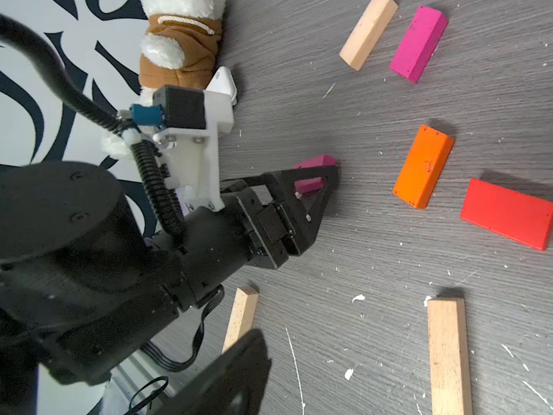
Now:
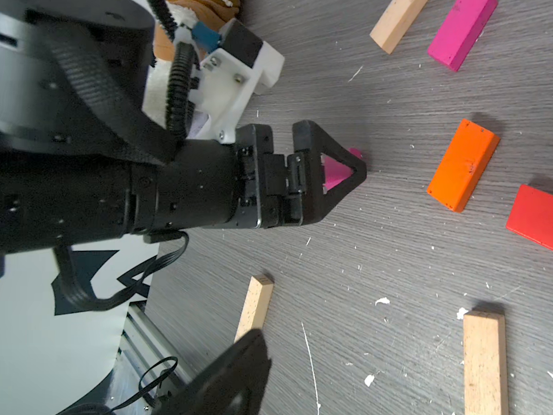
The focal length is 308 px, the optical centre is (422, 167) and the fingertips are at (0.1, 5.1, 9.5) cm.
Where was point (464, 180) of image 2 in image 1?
[424, 180]
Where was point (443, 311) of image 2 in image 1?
[411, 301]
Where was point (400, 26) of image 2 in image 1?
[365, 45]
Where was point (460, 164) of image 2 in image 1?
[420, 165]
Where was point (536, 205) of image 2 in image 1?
[485, 197]
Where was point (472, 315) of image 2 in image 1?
[434, 300]
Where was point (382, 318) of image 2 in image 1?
[359, 313]
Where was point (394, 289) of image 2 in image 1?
[368, 286]
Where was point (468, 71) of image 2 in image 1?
[426, 82]
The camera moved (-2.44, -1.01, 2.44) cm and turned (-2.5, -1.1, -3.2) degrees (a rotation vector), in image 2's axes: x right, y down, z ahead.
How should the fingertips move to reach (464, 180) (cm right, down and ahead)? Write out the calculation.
Match in image 1: (424, 180)
Lens distortion: small
With the camera's turn undone = (424, 180) rotated by (2.5, 1.1, 3.2) degrees = (430, 167)
Parallax in x = 430 - 464 = -34 px
Pixels from centre = 430 - 422 = 8 px
Depth = (focal length * move right - pixels from centre * move ahead) / parallax = (308 * (-2.44) - 8 * 2.44) / (-34) = (-751.52 - 19.52) / (-34) = -771.04 / (-34) = 22.7 cm
Right of the camera = (x - centre x) * depth / focal length = (464 - 422) * 22.7 / 308 = 3.1 cm
Down from the camera = (y - centre y) * depth / focal length = (180 - 167) * 22.7 / 308 = 1.0 cm
From the fingertips = (right, down, depth) - fingertips = (3.1, 1.0, 22.7) - (0.1, 5.1, 9.5) = (3.0, -4.1, 13.2) cm
Between the fingers? no
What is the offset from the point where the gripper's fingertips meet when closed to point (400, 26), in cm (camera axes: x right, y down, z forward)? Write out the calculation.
Match in image 1: (365, 45)
Lens distortion: small
With the camera's turn undone = (365, 45) rotated by (2.5, 1.1, 3.2) degrees = (377, 27)
Parallax in x = 377 - 400 = -23 px
Pixels from centre = 377 - 422 = -45 px
Depth = (focal length * move right - pixels from centre * move ahead) / parallax = (308 * (-2.44) - (-45) * 2.44) / (-23) = (-751.52 - (-109.8)) / (-23) = -641.72 / (-23) = 27.9 cm
Right of the camera: about -2.0 cm
Down from the camera: about -11.9 cm
From the fingertips = (right, down, depth) - fingertips = (-2.0, -11.9, 27.9) - (0.1, 5.1, 9.5) = (-2.1, -17.0, 18.4) cm
Between the fingers? no
